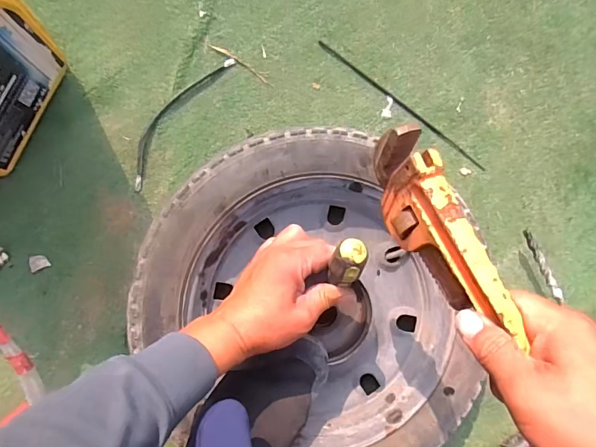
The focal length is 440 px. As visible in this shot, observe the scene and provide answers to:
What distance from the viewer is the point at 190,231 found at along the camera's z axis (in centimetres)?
48.6

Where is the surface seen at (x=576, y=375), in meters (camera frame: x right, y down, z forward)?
(0.146, 0.080, 0.228)

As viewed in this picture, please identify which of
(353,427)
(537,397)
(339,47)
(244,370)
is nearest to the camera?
(537,397)

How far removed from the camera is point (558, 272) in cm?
64.3

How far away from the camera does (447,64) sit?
2.040ft

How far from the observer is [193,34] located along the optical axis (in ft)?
1.83

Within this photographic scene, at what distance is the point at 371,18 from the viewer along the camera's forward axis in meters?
0.60

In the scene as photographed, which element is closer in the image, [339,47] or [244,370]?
[244,370]

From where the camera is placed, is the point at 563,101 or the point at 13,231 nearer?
the point at 13,231

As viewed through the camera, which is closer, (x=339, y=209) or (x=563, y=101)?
(x=339, y=209)

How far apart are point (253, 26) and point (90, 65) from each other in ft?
0.69

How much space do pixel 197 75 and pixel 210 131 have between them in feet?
0.24

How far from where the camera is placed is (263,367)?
0.48m

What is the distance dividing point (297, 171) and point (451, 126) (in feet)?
0.86

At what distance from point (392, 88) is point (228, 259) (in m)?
0.33

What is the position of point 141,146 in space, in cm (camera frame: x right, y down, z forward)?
(-19.7, -9.7, 54.8)

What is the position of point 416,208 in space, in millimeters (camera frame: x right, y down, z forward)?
(90, -12, 331)

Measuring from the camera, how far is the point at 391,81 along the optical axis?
608 mm

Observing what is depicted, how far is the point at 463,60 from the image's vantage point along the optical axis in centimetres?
62.9

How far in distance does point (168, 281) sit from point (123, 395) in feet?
0.62

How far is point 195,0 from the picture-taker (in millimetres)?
558

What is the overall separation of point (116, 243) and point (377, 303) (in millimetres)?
344

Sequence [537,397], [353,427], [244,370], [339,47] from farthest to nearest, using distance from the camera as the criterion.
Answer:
[339,47] → [353,427] → [244,370] → [537,397]
